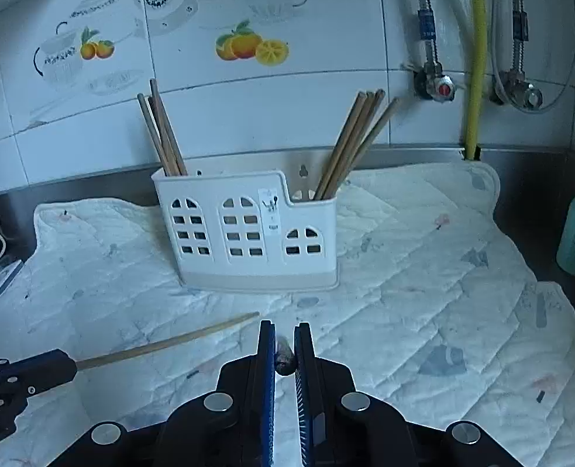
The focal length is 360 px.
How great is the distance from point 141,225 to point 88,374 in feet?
0.953

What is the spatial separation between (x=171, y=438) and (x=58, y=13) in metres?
0.636

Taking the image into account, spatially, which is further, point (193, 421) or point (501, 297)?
point (501, 297)

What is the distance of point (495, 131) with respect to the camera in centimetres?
46.2

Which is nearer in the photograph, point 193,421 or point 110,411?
point 193,421

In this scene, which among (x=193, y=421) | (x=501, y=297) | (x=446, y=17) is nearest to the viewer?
(x=193, y=421)

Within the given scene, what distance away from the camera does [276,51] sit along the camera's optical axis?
0.446 metres

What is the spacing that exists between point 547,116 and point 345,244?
1.284ft

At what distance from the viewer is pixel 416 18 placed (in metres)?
0.404

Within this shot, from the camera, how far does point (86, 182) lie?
538 mm

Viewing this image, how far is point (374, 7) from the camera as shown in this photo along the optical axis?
40.3 centimetres

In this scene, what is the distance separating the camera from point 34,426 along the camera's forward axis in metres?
0.238

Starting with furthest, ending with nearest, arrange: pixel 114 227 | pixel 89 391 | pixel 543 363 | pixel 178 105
pixel 114 227 > pixel 178 105 > pixel 89 391 > pixel 543 363

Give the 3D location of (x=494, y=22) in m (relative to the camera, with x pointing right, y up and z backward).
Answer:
(0.282, 0.288, -0.367)

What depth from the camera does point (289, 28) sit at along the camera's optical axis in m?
0.429

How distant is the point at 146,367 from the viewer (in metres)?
0.312

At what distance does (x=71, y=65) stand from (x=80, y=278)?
13.51 inches

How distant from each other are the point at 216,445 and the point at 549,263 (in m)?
0.496

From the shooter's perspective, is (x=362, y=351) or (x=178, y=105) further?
(x=178, y=105)

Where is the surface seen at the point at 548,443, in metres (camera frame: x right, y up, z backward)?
(0.202, -0.159, -0.185)

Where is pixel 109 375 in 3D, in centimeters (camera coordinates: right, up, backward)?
(-17.4, -13.9, -30.2)

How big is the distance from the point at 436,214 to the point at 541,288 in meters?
0.203

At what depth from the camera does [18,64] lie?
45.4 centimetres
